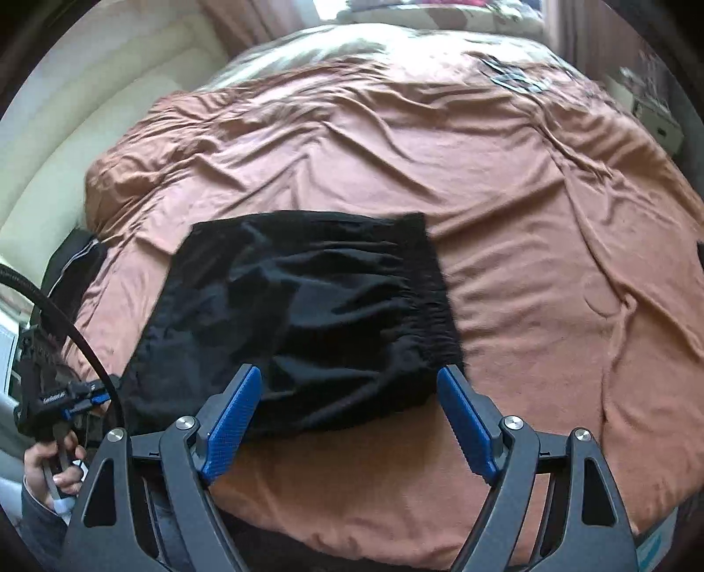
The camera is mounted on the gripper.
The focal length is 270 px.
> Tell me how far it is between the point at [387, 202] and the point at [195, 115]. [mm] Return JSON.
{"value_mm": 787}
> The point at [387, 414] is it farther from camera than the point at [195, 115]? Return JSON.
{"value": false}
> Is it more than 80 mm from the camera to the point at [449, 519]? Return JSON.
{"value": true}
